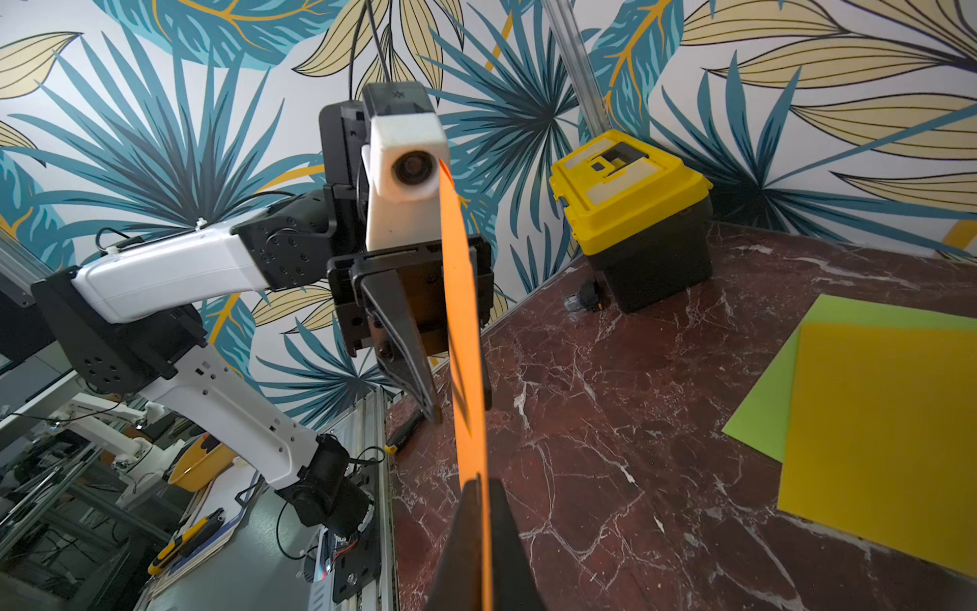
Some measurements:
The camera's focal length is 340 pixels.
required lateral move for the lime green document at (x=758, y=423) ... Right
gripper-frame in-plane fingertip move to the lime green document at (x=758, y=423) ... 28.2 centimeters to the right; 17.2 centimeters down
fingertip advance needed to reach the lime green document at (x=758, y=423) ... 20.1 centimeters
